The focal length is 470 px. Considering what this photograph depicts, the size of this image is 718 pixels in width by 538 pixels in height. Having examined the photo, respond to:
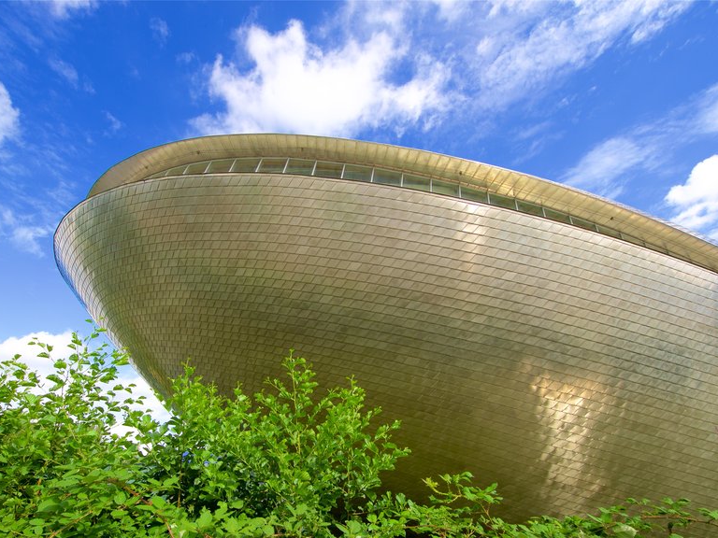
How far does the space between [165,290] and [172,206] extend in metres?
2.24

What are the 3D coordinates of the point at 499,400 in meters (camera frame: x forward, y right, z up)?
(11.01, 3.18, -3.01)

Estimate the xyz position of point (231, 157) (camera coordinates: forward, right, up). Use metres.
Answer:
(14.14, -3.98, 3.47)

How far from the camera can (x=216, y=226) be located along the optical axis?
11.3m

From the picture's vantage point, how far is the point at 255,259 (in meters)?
11.1

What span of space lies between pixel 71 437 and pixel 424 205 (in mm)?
8500

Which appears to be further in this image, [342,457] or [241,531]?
[342,457]

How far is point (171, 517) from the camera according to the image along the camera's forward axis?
355cm

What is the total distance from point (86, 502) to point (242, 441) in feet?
5.28

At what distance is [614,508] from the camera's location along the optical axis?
4162 mm

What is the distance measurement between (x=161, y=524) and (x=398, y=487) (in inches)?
369

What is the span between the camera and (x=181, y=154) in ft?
47.1

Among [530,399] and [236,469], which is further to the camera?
[530,399]

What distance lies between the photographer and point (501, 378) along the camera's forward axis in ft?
35.7

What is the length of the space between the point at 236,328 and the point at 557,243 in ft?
26.1

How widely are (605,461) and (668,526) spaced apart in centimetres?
892

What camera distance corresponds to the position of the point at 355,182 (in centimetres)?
1112

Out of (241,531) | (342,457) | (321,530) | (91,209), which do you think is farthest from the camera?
(91,209)

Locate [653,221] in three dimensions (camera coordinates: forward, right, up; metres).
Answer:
(13.71, 8.11, 1.31)

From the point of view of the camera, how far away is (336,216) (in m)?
10.9

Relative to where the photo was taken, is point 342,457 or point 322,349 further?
point 322,349

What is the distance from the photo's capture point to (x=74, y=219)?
13087 millimetres

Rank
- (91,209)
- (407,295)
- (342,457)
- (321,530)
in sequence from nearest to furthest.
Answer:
(321,530) → (342,457) → (407,295) → (91,209)
